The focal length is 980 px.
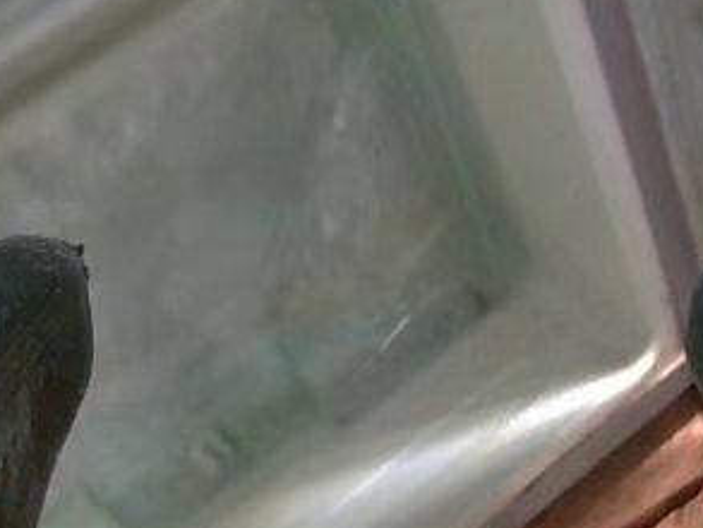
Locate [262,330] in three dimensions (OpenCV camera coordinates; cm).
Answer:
(-3.9, 3.0, 43.9)

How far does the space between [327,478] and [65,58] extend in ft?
0.759

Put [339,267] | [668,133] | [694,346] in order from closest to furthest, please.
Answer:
[694,346], [668,133], [339,267]

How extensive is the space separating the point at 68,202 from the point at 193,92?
0.206ft

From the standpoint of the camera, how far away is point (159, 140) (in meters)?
0.371

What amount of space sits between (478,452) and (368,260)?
10.0cm

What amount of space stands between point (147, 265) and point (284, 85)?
9.1 centimetres

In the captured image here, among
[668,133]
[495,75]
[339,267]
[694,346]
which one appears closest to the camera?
[694,346]

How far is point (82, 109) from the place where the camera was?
1.142 feet

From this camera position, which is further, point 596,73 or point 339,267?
point 339,267

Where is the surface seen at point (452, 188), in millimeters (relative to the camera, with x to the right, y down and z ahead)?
(48, -35, 456)

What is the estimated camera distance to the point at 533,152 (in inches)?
16.22

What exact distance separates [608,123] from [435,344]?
0.550ft

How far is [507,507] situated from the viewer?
1.394 ft

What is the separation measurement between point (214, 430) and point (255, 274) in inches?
3.15

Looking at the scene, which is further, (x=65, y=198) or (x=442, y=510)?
(x=442, y=510)

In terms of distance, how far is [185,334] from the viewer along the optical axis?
0.419 meters

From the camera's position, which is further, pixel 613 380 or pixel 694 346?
pixel 613 380

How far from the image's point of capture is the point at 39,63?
1.099 feet

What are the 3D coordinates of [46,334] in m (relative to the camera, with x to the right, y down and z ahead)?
(-0.027, 0.006, 0.087)

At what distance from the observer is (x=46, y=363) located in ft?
0.289

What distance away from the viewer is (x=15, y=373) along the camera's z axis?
80 mm

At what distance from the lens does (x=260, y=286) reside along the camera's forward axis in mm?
427
